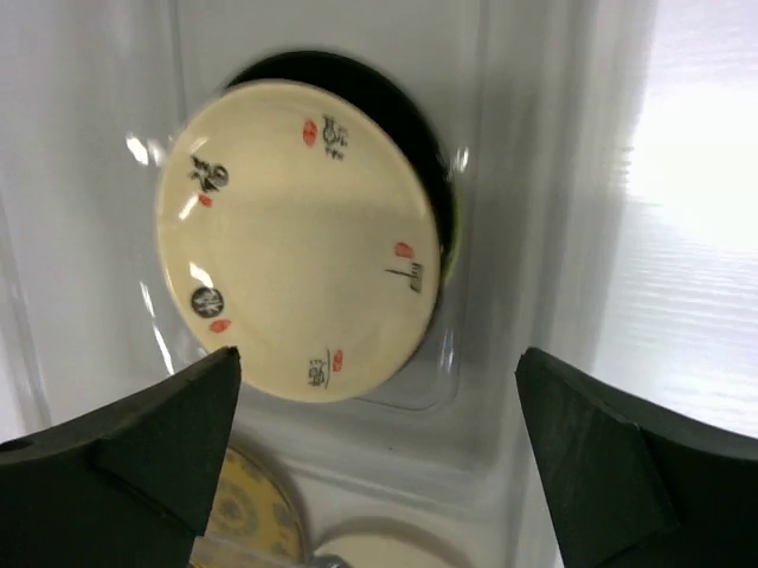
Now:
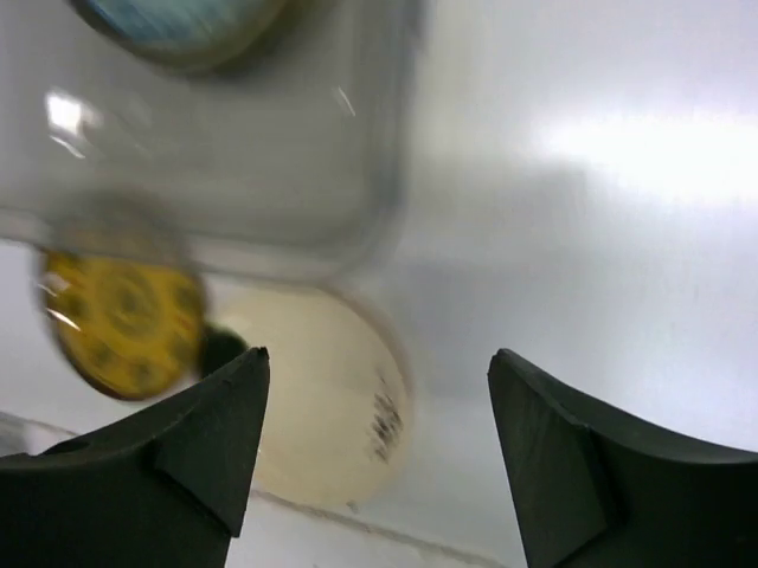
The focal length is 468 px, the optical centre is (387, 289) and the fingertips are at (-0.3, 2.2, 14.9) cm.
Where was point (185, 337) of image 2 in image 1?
[287, 549]
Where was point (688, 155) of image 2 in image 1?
out of view
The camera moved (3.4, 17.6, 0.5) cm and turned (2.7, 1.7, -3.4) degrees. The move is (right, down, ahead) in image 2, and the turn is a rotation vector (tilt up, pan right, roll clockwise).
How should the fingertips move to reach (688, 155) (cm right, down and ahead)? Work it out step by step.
Same point in image 1: out of view, so can't triangulate
Depth ≈ 21.7 cm
Right of the camera ≈ 14.2 cm
Down from the camera ≈ -6.3 cm
Offset = (right, down, depth) - fingertips = (14.2, -6.3, 21.7) - (-0.3, 2.2, 14.9) = (14.5, -8.5, 6.8) cm
Between the fingers? no
